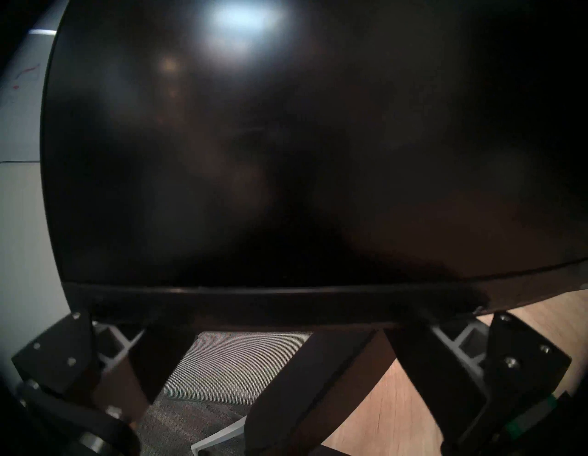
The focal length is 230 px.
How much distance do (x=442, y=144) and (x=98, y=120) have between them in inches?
2.98

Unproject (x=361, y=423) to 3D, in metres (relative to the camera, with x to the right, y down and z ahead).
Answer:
(0.078, 0.222, 0.218)

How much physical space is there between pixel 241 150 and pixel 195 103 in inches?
0.52

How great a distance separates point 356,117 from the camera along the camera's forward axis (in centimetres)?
4.3

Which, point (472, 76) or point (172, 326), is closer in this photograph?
point (472, 76)

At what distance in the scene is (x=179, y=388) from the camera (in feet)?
1.83

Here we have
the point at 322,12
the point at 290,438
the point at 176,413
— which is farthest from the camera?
the point at 176,413

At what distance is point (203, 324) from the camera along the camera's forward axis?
60 mm

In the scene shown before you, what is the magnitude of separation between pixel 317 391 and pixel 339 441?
143 millimetres

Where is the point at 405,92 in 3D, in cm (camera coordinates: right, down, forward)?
(2.3, -2.7, 4.1)

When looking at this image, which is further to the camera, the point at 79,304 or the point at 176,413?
the point at 176,413

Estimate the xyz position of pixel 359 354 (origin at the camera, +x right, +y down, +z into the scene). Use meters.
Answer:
(0.043, 0.082, 0.136)

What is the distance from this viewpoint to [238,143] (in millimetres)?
44

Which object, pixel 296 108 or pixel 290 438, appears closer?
pixel 296 108

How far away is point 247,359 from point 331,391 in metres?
0.62

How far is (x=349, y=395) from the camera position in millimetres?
137

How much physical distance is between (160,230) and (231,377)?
0.71 m

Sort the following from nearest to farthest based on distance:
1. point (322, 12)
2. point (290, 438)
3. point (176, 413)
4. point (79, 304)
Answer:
point (322, 12) → point (79, 304) → point (290, 438) → point (176, 413)

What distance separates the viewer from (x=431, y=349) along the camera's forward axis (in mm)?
64

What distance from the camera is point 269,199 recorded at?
0.05 meters

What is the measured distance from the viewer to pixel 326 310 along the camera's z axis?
0.192 feet

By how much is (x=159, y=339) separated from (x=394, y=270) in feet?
0.25

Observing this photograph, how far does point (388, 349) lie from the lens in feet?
0.49
